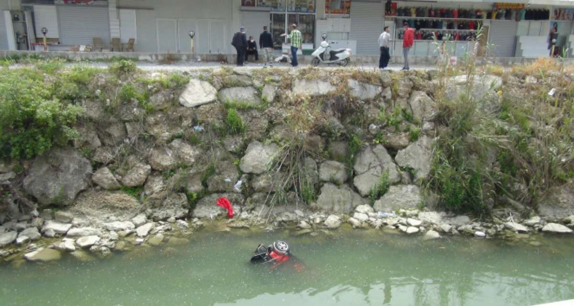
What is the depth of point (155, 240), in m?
8.76
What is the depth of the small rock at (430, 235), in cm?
930.5
